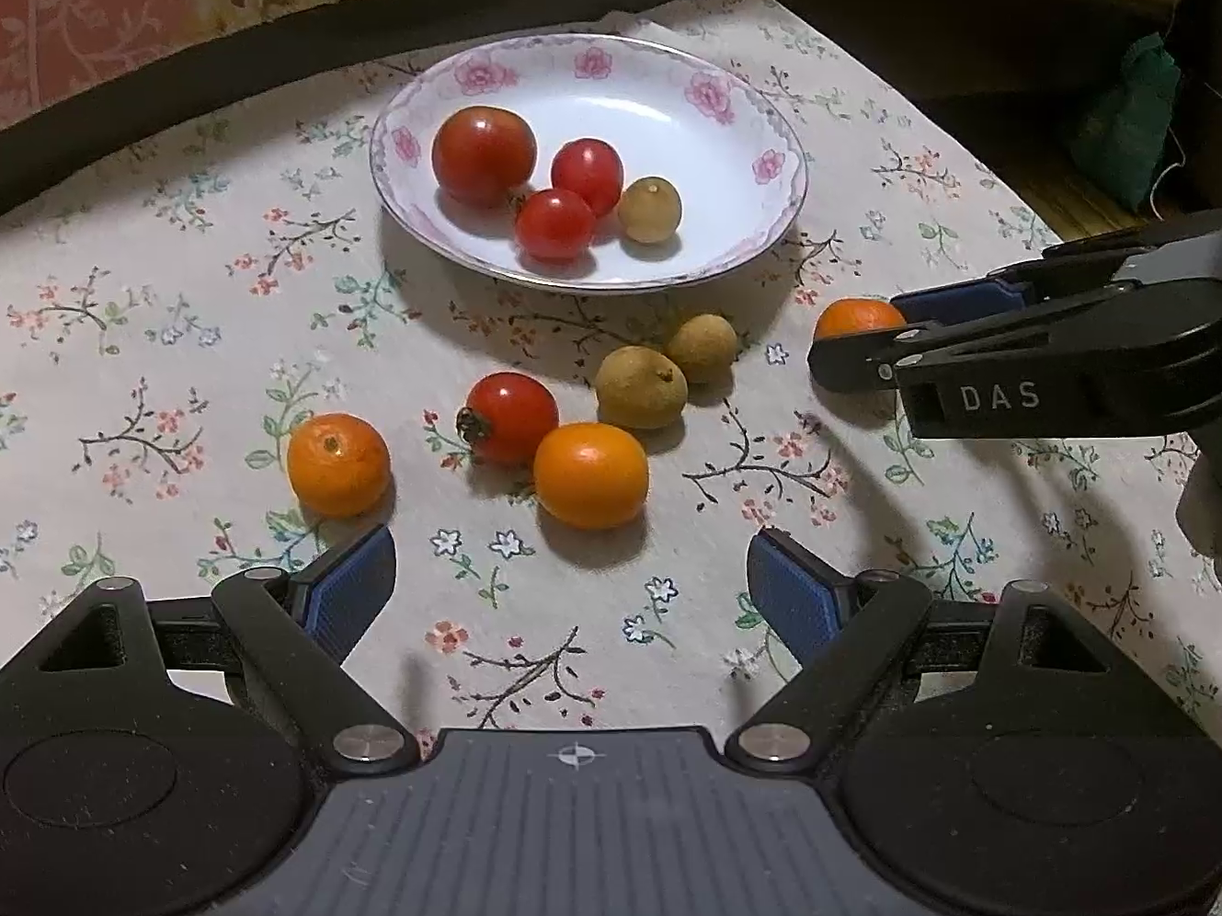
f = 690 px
<question>Using the wrist camera's axes, express the position of the floral plate at <677, 117> relative to the flowered cloth at <115, 361> as left/right, up/down and forward/back distances. (in mm) A rough figure will do.</question>
<answer>right: 229 mm, up: 120 mm and forward: 88 mm</answer>
<question>Keeping the flowered cloth at <115, 361> where it is, which way must the red tomato at <483, 146> be moved to reach it, right or left?</question>
<answer>left</answer>
<question>If the red tomato at <483, 146> were slid to the flowered cloth at <115, 361>, which way would it move in the image, down or up?</question>
<answer>down</answer>
<question>Would the red tomato at <483, 146> be too wide to fit between fingers spread 100 mm apart?</question>
<answer>no</answer>
